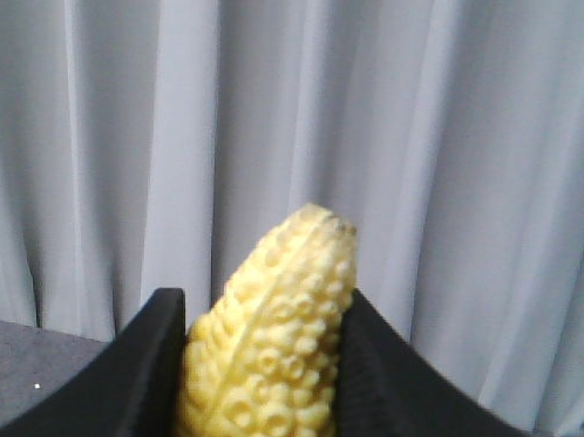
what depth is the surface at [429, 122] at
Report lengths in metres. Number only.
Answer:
0.600
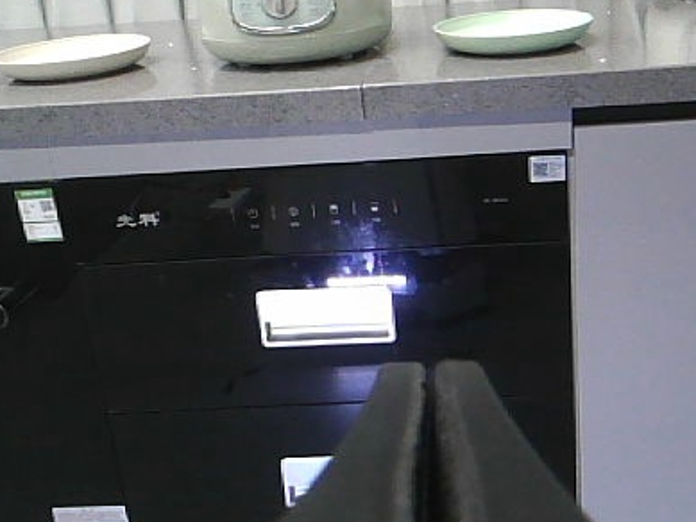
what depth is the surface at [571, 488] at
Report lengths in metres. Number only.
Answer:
1.138
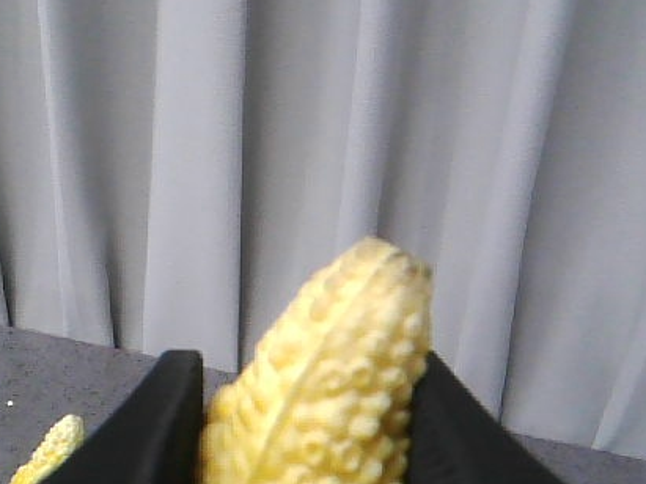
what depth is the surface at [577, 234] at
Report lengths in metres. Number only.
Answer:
0.651
